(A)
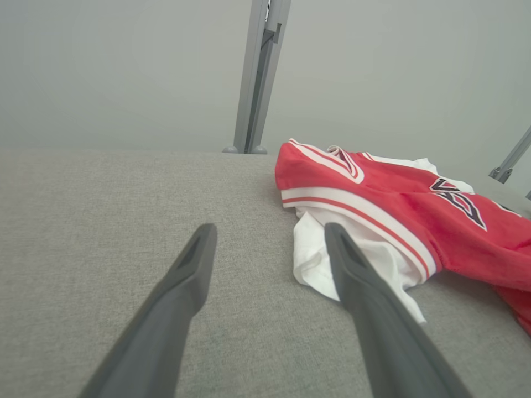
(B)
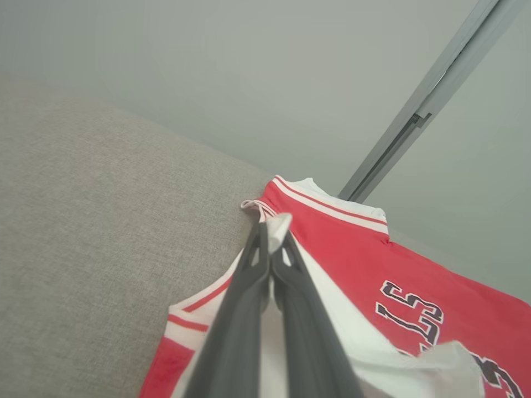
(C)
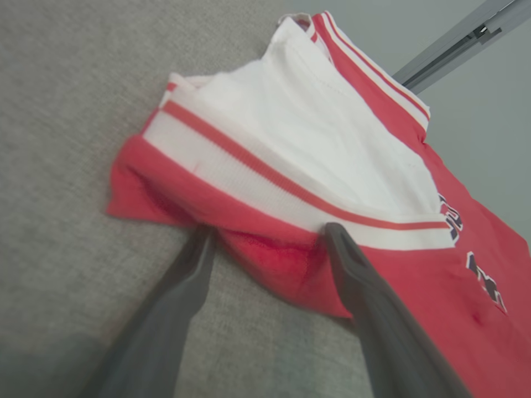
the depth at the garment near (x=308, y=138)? 11.0 centimetres
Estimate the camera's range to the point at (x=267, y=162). 8.4 centimetres
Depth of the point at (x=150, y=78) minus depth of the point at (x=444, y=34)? -36.9 centimetres
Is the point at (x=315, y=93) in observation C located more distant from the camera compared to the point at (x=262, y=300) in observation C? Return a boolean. true
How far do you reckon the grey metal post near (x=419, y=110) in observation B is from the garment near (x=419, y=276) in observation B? 41.6 centimetres
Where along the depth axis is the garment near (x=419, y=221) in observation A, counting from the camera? 21.4 centimetres
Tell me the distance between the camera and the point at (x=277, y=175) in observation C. 8.6 centimetres
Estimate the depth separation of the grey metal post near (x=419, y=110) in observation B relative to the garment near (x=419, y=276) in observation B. 26.9 centimetres
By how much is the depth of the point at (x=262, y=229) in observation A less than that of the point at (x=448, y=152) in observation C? 41.4 centimetres
